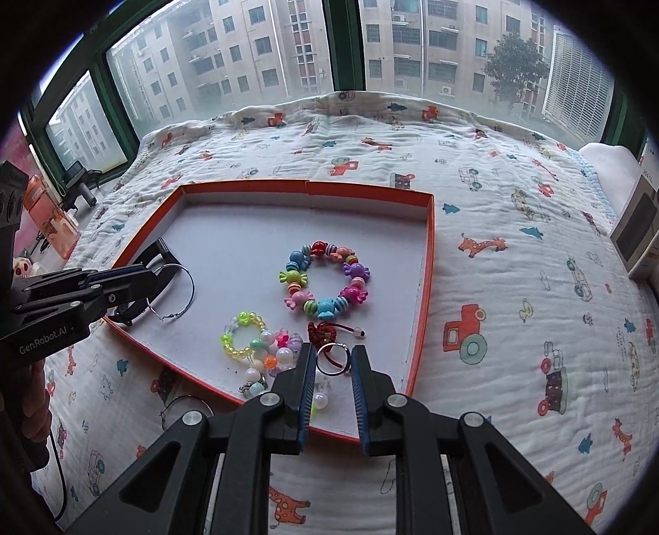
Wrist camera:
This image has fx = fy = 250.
The camera sees the spot at pixel (298, 246) at a depth of 21.3 centimetres.
Along the camera's viewing axis, the spot at pixel (465, 232) is 20.7 centimetres out.
Between the spot at pixel (365, 289) and the spot at pixel (328, 112), the one that comes first in depth is the spot at pixel (365, 289).
Looking through the camera, the spot at pixel (513, 338) is about 14.6 centimetres away.
